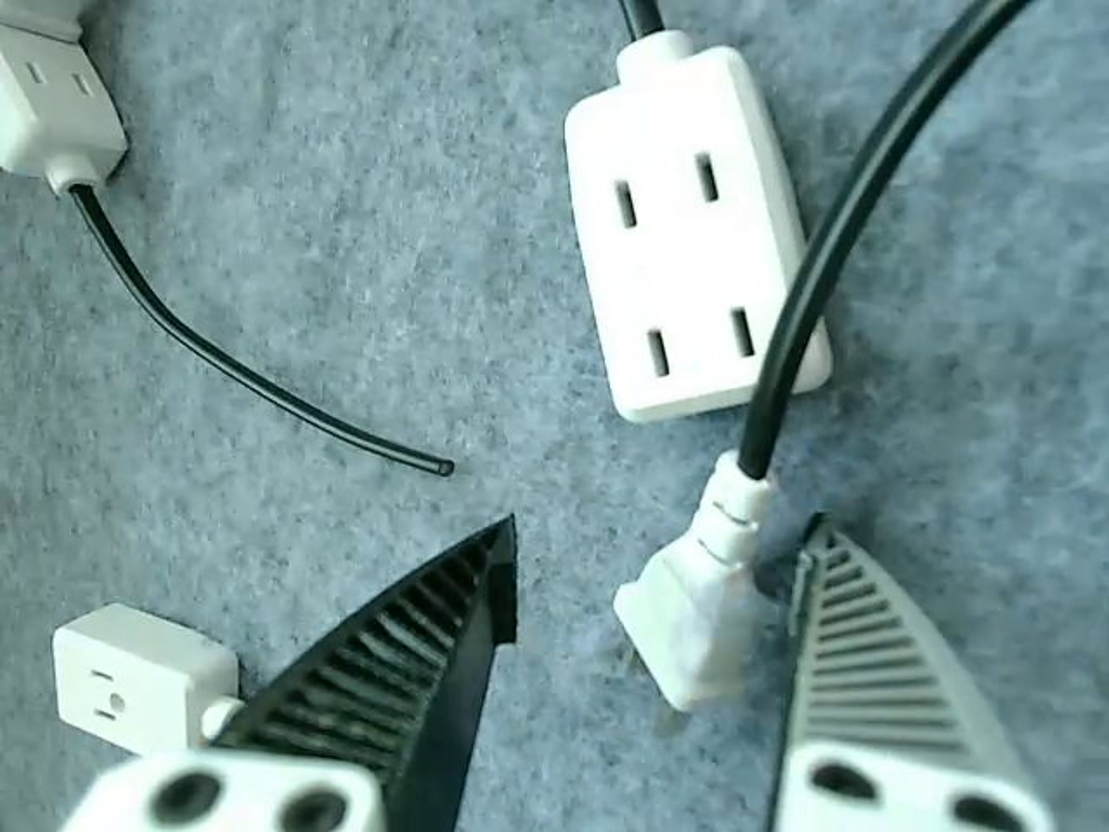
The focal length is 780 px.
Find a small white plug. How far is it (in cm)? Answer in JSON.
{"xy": [63, 137], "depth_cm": 19.2}
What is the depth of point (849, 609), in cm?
9.8
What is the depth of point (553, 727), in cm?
15.7
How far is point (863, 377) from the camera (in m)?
0.117
